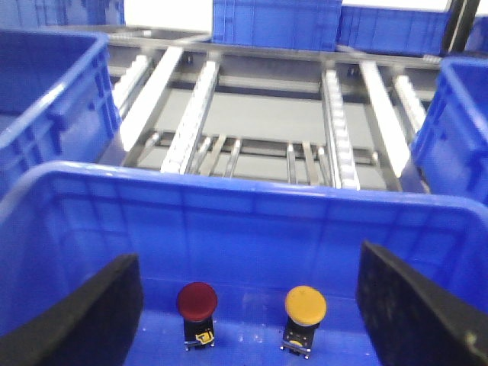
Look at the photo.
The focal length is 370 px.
> If the gripper moved right, as seen from its wrist camera, would that carry it toward the yellow button at (306, 305)?
yes
> To swap the places of the red button at (197, 297) and the yellow button at (306, 305), which way in the image must the yellow button at (306, 305) move, left or right?
left
